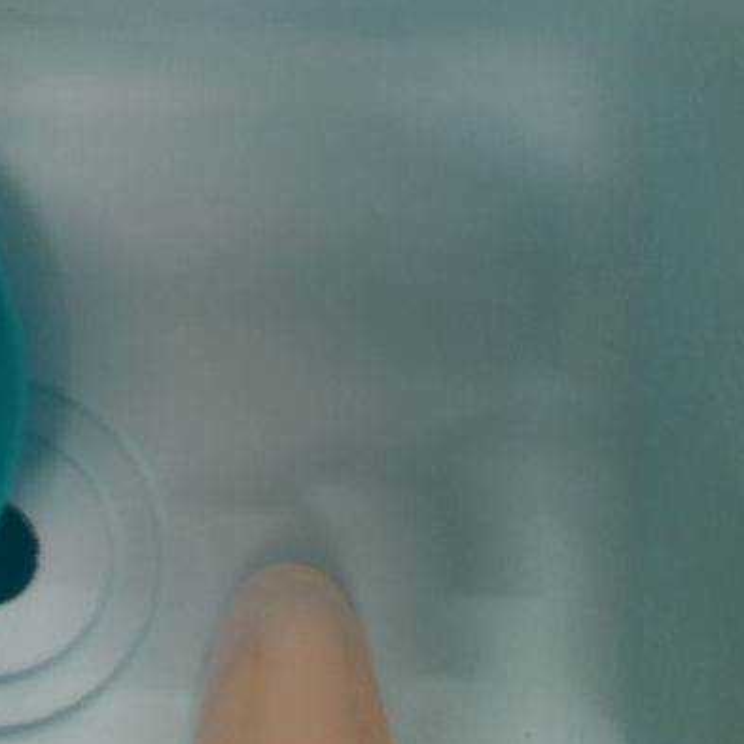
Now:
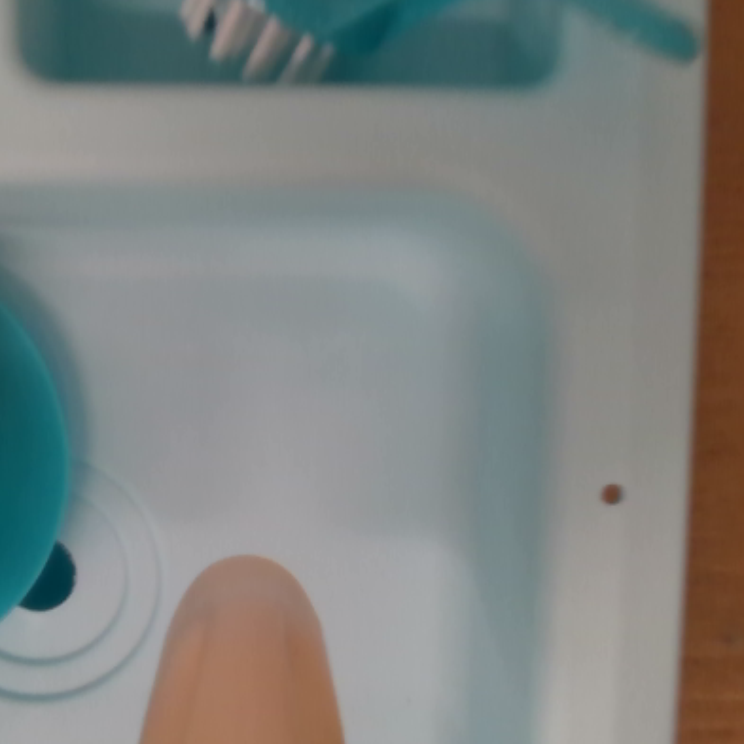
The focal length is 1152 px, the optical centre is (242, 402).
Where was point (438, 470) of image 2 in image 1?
[566, 402]
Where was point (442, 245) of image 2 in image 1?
[596, 41]
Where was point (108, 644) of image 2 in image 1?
[86, 654]
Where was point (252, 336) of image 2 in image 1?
[296, 204]
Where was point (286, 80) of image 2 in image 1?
out of view
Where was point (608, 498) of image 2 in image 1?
out of view
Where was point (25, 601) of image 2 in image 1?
out of view
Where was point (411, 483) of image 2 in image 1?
[526, 422]
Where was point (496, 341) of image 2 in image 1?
[686, 185]
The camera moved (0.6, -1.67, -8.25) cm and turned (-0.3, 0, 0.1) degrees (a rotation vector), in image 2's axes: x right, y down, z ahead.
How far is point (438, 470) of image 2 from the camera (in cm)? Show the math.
Same point in image 1: (566, 402)
Lens distortion: small
With the camera's turn undone = (566, 402) rotated by (0.3, 0, -0.1) degrees = (566, 395)
Parallax in x = 566 - 438 = 128 px
Pixels from centre = 566 - 242 = 324 px
Depth = (focal length * move right - pixels from centre * move ahead) / parallax = (1152 * 0.6 - 324 * (-8.25)) / 128 = (691.2 - (-2673)) / 128 = 3364.2 / 128 = 26.3 cm
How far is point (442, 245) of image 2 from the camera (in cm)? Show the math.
Same point in image 1: (596, 41)
Lens distortion: small
With the camera's turn undone = (596, 41) rotated by (0.3, 0, -0.1) degrees = (596, 34)
Parallax in y = 34 - 245 = -211 px
Pixels from centre = 34 - 402 = -368 px
Depth = (focal length * move down - pixels from centre * move ahead) / parallax = (1152 * (-1.67) - (-368) * (-8.25)) / (-211) = (-1923.84 - 3036) / (-211) = -4959.84 / (-211) = 23.5 cm
